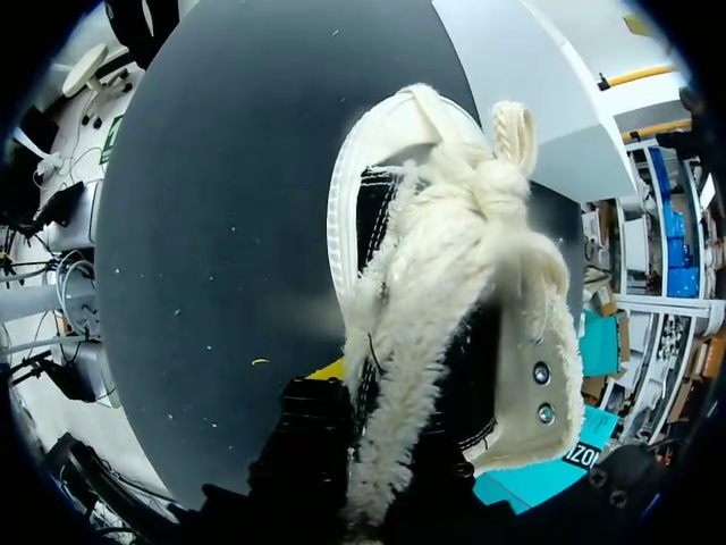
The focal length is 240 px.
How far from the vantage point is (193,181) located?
13.1 cm

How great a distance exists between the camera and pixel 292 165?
0.154 m

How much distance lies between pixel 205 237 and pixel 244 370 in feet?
0.315

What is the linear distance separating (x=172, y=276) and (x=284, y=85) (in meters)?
0.172

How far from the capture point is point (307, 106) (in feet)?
0.511

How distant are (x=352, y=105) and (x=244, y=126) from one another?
0.090 m

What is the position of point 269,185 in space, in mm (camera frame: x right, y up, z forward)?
(-65, 58, 150)

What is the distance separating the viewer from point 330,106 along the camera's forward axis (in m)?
0.162

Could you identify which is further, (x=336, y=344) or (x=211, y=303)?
(x=336, y=344)

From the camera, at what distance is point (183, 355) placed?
128mm

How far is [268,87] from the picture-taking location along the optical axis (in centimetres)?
14.4

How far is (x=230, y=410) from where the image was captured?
5.45 inches

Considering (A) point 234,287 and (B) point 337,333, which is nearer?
(A) point 234,287

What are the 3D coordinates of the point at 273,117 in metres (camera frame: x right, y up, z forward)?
(-0.069, 0.117, 0.148)

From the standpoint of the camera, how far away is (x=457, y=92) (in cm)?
20.5

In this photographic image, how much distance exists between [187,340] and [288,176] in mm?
137

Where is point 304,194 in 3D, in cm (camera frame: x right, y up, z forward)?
(-4.1, 5.2, 15.8)

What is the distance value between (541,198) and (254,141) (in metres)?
0.340

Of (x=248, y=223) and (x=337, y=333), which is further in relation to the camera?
(x=337, y=333)

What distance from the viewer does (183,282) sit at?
0.428 feet

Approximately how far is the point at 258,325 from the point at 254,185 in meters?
0.095
